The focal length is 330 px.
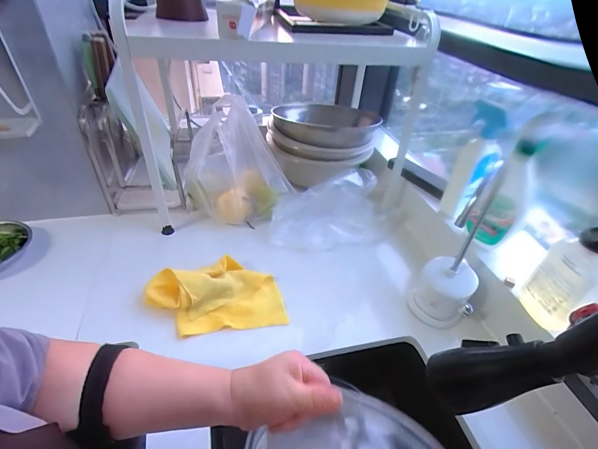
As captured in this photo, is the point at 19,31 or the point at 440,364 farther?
the point at 19,31

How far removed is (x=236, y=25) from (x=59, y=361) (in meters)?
0.55

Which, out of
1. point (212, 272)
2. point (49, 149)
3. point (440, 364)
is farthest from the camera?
point (49, 149)

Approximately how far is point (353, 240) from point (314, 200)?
0.14 m

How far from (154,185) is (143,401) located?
56.6 centimetres

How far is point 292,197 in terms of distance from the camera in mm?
775

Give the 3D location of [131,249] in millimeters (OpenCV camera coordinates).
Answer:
(-406, 61, 793)

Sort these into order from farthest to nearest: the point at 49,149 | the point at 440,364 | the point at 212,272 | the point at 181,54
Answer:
1. the point at 49,149
2. the point at 212,272
3. the point at 181,54
4. the point at 440,364

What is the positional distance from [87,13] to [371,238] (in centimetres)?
83.4

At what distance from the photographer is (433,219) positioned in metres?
0.81

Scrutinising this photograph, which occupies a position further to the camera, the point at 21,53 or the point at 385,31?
the point at 385,31

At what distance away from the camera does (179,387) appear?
0.32m

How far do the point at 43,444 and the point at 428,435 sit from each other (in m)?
0.31

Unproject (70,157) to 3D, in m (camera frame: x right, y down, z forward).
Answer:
(-0.506, -0.147, 0.723)

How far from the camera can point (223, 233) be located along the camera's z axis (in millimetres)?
796

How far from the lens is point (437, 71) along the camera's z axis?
70.1 cm

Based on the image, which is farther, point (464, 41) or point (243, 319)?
point (464, 41)

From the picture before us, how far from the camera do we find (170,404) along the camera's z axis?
1.023 feet

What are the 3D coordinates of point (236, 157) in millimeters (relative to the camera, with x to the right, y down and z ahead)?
(-149, -160, 776)

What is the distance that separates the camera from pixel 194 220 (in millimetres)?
813

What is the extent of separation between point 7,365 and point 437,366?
13.70 inches

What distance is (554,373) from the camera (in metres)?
0.22

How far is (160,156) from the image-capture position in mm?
753
